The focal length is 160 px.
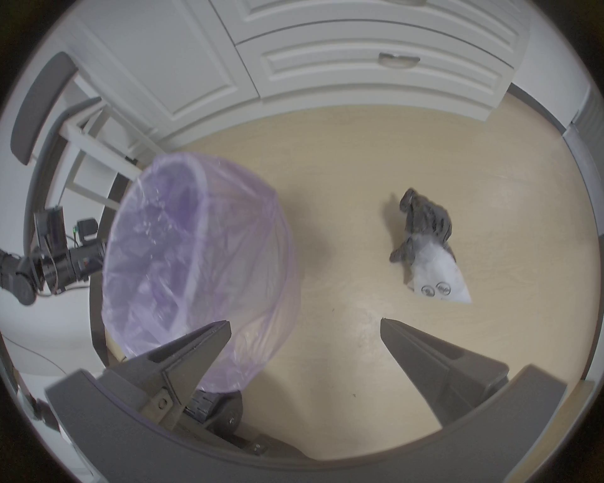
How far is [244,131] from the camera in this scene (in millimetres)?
482

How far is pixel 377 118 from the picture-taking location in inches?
14.95

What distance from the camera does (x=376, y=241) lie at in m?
0.305

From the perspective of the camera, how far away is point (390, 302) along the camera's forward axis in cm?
27.1

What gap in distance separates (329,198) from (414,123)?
36.9 cm

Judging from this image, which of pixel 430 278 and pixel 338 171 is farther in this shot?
pixel 338 171

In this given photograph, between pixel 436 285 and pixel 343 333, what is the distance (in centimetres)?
18.2

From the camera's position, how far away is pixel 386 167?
1.104 ft

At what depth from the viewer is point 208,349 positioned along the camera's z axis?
64 mm

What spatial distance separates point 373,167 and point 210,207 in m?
0.365

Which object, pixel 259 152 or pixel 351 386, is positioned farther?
pixel 259 152

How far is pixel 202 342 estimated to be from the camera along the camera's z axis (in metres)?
0.059

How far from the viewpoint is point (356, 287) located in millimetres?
293

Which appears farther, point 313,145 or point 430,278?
point 313,145

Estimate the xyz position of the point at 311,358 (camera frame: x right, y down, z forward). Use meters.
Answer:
(0.020, 0.225, 0.276)

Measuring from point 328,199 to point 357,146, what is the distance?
17.5 centimetres

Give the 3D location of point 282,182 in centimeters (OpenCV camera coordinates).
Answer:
(-4.9, -14.8, 38.8)

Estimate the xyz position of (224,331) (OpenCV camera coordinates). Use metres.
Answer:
(-0.045, 0.052, 0.081)

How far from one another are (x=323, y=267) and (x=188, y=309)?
0.840ft

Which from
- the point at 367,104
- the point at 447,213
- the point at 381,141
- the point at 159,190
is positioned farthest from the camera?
the point at 367,104

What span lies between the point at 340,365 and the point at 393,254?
236 mm

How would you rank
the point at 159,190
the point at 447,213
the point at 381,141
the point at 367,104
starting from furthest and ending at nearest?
the point at 367,104 > the point at 381,141 > the point at 447,213 > the point at 159,190

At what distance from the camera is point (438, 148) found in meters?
0.317
